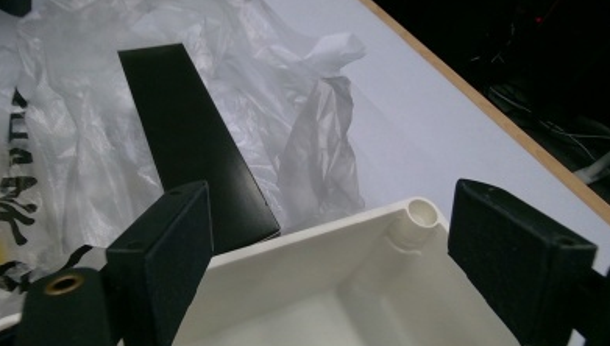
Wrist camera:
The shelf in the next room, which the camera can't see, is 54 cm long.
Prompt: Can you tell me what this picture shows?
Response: A white plastic container sits between two dark gripper fingers on a pale table, with a long black box and crumpled translucent plastic bags behind it.

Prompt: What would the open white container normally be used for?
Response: It would normally be used for holding or storing things.

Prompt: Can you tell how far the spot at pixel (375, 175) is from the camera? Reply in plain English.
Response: The distance from the camera to the spot at pixel (375, 175) is 296mm.

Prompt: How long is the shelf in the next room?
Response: The shelf in the next room is 54 cm long.

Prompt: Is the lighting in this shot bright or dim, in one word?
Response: Dim

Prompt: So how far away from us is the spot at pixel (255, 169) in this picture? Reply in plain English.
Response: The z-distance from the camera to the spot at pixel (255, 169) is 268mm.

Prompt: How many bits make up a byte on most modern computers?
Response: Eight bits

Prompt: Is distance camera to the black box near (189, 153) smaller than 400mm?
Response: Yes

